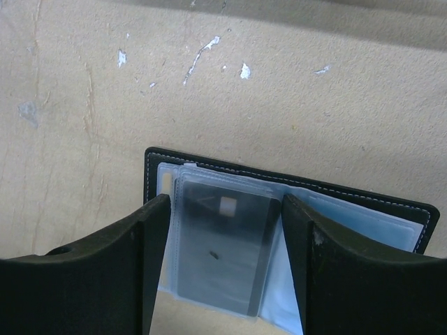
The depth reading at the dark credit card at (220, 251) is 16cm.
